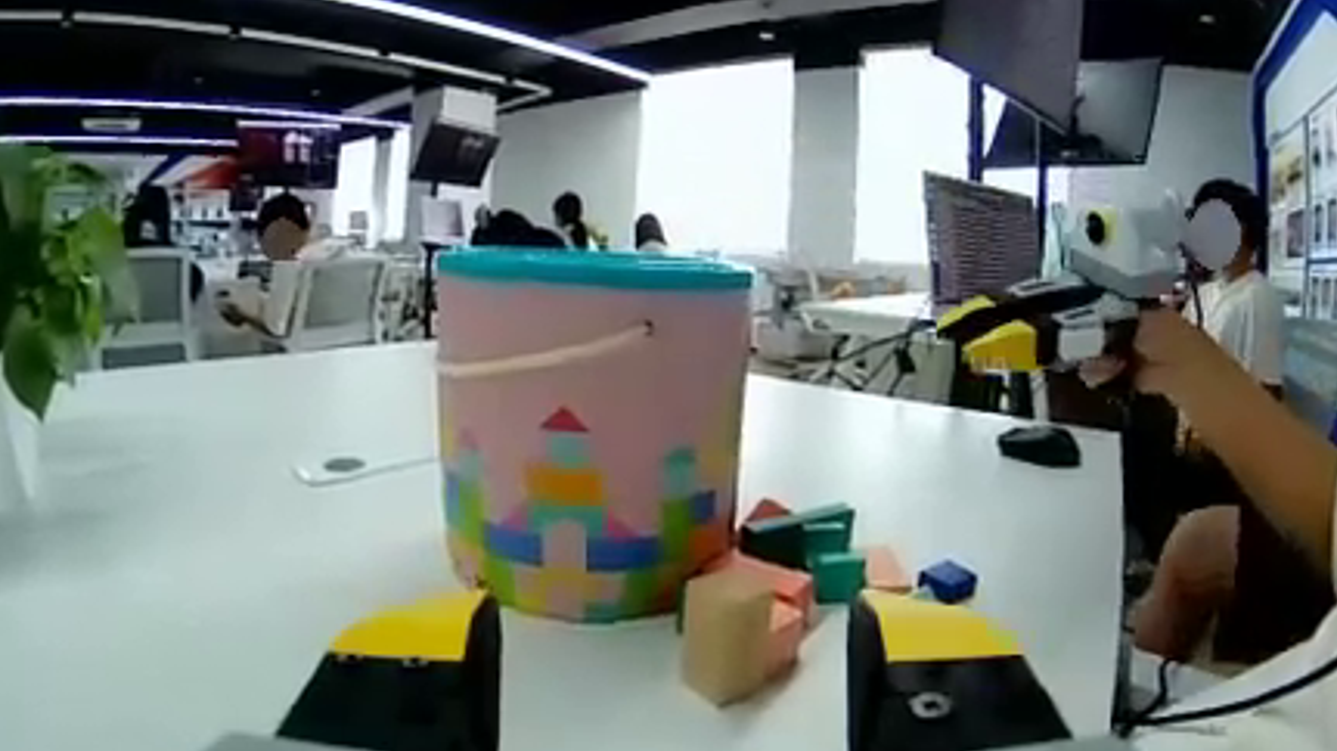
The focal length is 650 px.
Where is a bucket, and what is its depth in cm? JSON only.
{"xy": [590, 367], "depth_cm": 32.4}
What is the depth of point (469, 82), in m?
6.097
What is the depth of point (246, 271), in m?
2.771
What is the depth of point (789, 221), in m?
5.083
